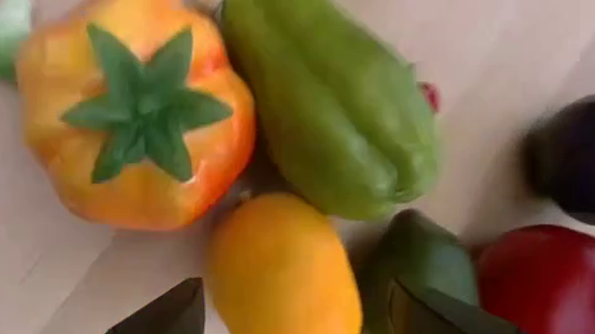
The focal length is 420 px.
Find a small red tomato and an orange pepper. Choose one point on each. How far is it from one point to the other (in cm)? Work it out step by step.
Small red tomato: pixel (561, 286), depth ≈ 17.9 cm
Orange pepper: pixel (141, 199), depth ≈ 13.1 cm
Difference in the image plane ≈ 17.2 cm
Depth difference = 17.9 − 13.1 = 4.8 cm
Total distance = √(difference in the image plane² + depth difference²) = √(17.2² + 4.8²) = 17.9 cm
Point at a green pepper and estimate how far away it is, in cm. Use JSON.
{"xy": [345, 112], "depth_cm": 13.4}
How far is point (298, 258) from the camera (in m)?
0.15
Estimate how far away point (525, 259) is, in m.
0.19
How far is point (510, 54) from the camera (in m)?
0.23
